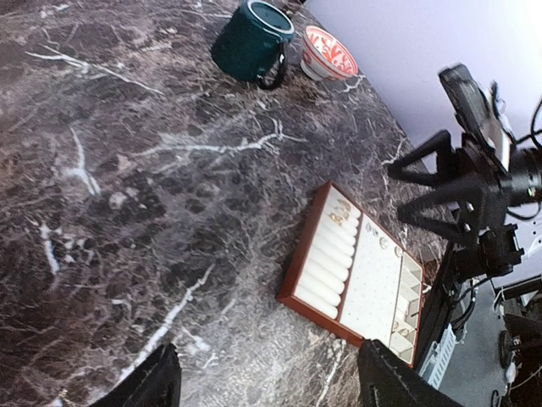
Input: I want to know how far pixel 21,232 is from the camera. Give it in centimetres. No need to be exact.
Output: 17 centimetres.
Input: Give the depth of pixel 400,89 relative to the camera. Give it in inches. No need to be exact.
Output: 25 inches.
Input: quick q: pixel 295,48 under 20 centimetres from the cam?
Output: Nope.
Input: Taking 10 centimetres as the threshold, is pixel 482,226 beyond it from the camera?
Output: Yep.
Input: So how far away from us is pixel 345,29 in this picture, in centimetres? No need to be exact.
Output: 66 centimetres.
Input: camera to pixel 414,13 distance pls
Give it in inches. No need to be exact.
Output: 21 inches.
